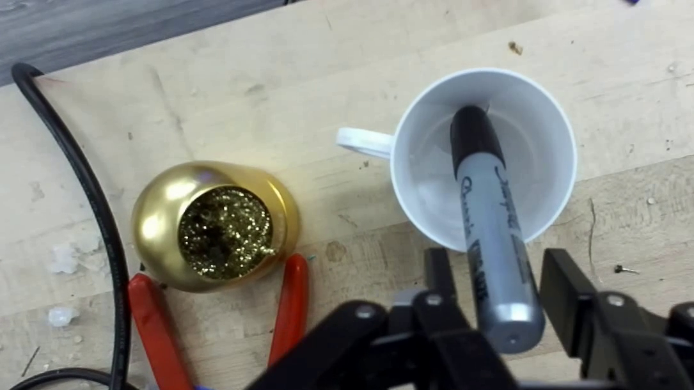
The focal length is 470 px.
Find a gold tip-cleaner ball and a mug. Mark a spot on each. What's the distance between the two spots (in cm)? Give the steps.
Gold tip-cleaner ball: pixel (214, 224), depth ~ 22.2 cm
Mug: pixel (419, 186), depth ~ 20.4 cm
Gap in the image plane ~ 9.8 cm
Depth gap = 22.2 - 20.4 = 1.8 cm
Distance = sqrt(gap in the image plane**2 + depth gap**2) = sqrt(9.8**2 + 1.8**2) = 10.0 cm
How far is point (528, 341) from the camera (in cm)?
14.0
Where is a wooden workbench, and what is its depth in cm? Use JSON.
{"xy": [678, 211], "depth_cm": 25.8}
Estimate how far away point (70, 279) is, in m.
0.291
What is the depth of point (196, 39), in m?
0.273
